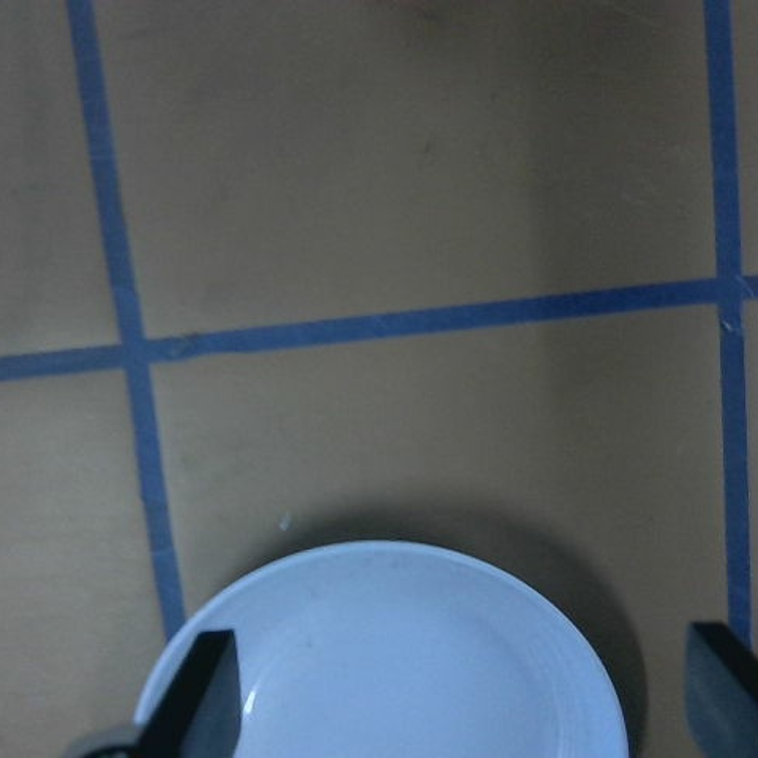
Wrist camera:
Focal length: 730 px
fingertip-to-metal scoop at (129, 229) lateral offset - Not in the image.
blue plate (x, y) - (382, 664)
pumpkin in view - No.
